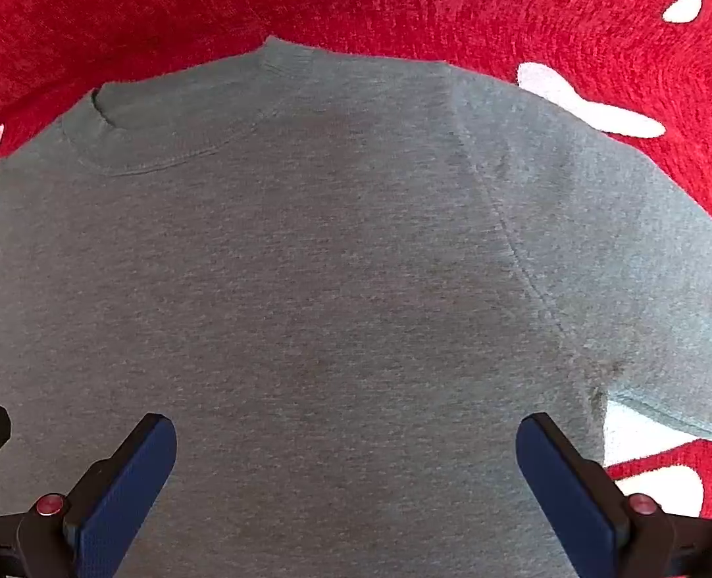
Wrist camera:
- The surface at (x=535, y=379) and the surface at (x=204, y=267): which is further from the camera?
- The surface at (x=204, y=267)
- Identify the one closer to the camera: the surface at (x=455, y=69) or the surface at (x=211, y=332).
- The surface at (x=211, y=332)
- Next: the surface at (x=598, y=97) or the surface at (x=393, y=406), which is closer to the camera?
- The surface at (x=393, y=406)
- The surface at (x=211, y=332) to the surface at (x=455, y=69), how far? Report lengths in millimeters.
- 187 mm
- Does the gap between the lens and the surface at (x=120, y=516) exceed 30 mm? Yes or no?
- Yes
